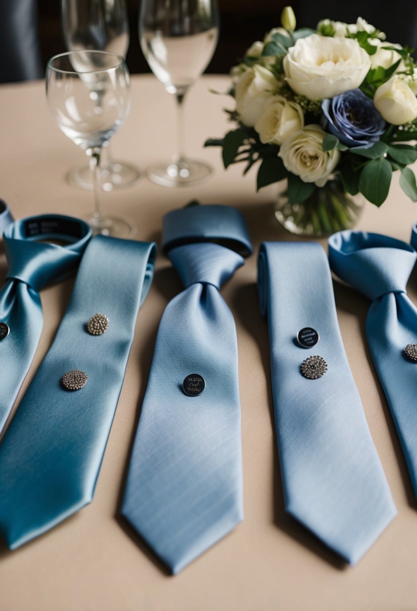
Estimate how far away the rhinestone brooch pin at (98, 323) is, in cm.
71.3
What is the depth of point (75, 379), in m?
0.638
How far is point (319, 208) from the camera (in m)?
0.903
